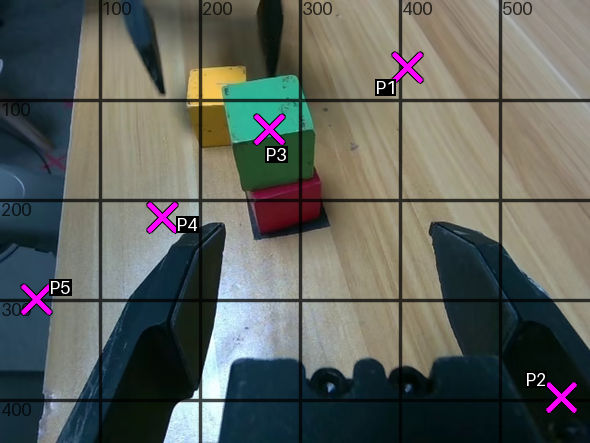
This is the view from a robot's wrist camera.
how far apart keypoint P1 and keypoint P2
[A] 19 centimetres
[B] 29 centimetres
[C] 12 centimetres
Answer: [B]
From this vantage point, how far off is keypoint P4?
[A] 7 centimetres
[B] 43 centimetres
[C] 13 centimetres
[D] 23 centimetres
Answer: [D]
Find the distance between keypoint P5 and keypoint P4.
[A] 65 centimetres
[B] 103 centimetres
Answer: [B]
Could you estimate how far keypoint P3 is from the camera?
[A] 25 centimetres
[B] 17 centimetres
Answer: [B]
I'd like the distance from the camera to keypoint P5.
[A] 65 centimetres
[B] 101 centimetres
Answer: [B]
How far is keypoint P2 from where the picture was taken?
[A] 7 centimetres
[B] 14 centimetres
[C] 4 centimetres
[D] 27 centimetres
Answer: [A]
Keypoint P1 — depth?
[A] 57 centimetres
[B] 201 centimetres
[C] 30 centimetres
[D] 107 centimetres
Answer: [C]
